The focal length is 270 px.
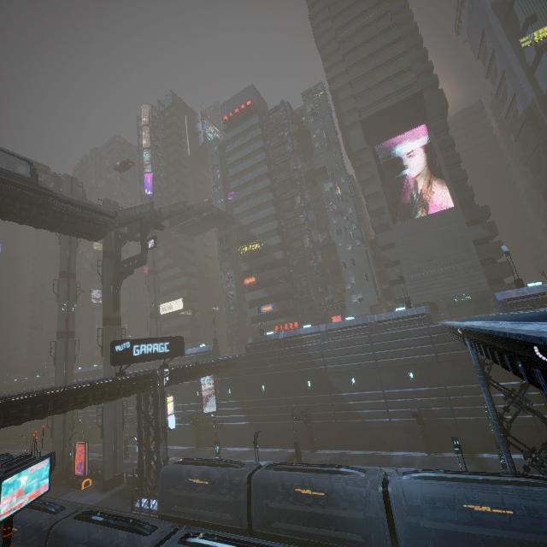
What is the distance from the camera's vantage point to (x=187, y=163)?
7400 centimetres

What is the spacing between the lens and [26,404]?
18.6 meters

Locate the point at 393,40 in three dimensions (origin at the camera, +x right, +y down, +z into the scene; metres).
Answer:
(19.25, -37.34, 43.84)

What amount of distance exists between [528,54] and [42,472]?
262 ft

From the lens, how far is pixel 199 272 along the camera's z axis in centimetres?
6700

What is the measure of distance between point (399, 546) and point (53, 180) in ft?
207

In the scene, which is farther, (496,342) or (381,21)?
(381,21)

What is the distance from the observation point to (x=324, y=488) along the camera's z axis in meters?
17.1

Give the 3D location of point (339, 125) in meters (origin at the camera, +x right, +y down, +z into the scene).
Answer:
(12.75, -28.55, 52.66)

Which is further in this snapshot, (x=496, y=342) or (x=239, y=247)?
(x=239, y=247)

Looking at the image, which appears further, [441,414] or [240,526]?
[441,414]

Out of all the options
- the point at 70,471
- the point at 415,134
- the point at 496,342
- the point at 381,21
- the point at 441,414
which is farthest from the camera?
the point at 415,134

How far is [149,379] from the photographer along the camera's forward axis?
89.8 ft

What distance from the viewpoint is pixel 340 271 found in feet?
168

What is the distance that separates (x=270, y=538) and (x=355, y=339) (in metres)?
20.3

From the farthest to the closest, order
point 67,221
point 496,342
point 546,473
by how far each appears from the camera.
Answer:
point 67,221 > point 546,473 > point 496,342

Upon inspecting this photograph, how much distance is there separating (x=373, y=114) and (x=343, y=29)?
19.3 m

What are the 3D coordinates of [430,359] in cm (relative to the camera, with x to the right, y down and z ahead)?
(1614, 884, 2814)

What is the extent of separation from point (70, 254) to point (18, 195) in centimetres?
2059

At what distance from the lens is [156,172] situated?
6962 centimetres

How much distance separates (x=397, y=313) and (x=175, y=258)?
5121cm

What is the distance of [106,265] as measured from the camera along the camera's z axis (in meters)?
36.3

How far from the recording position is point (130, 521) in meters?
13.9
